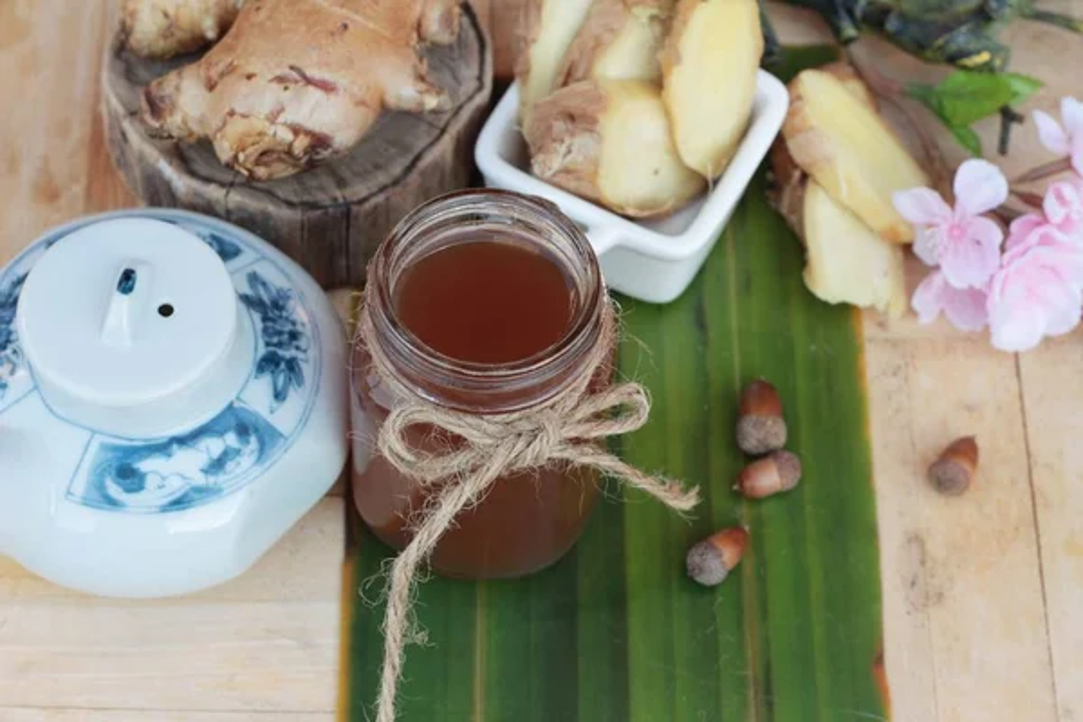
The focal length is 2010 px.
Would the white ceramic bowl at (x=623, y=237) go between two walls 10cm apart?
yes
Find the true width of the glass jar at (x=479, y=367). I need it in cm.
7.2cm
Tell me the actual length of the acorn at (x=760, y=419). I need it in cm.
2.5cm
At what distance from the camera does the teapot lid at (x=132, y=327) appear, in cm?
56.7cm
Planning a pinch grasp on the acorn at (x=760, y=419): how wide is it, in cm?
1.6cm
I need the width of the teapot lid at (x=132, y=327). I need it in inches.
2.7in
